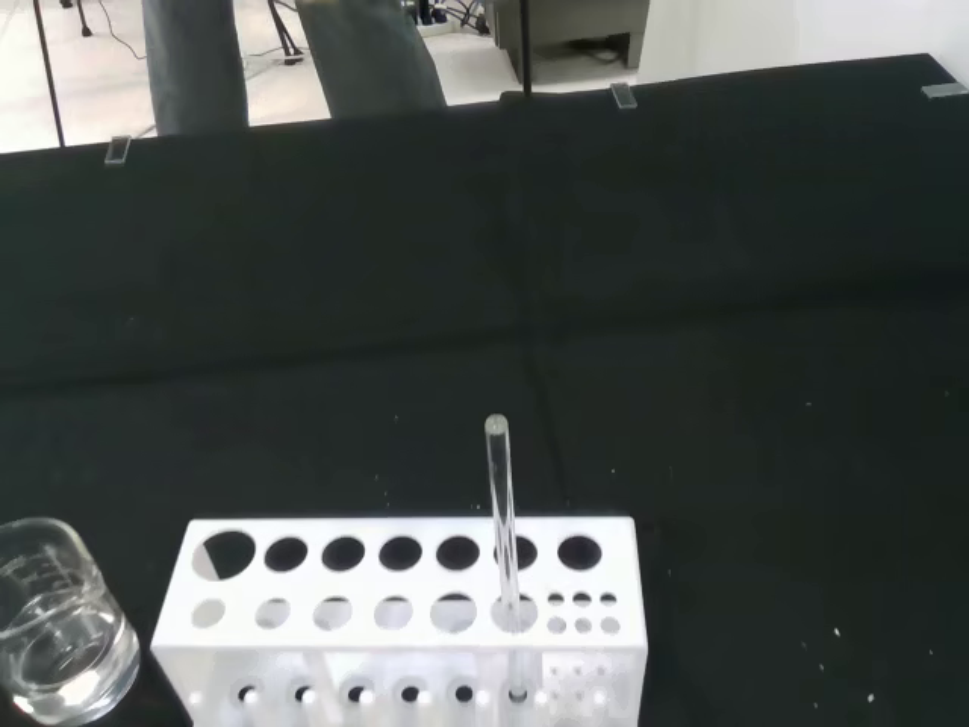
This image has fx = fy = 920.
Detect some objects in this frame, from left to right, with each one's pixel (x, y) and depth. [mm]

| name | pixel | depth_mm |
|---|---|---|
| clear glass beaker | [68, 653] | 465 |
| white test tube rack | [326, 621] | 439 |
| glass stirring rod | [497, 426] | 303 |

